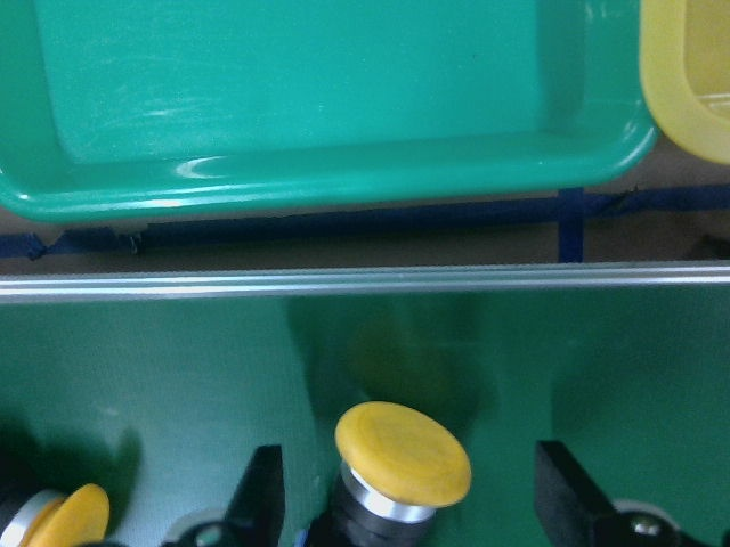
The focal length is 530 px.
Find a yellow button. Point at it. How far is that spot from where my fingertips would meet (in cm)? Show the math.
Where the fingertips would meet: pixel (406, 464), depth ≈ 16.0 cm
Yellow button: pixel (404, 452), depth ≈ 15.0 cm
Ahead = object depth - fingertip depth = 15.0 - 16.0 = -1.0 cm
Right of the fingertips ≈ -0.1 cm
Down from the fingertips ≈ -0.7 cm
Total distance = √(ahead² + right² + down²) = √((-1.0)² + (-0.1)² + (-0.7)²) = 1.2 cm
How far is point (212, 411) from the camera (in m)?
0.164
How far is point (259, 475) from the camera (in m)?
0.130
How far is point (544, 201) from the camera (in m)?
0.213
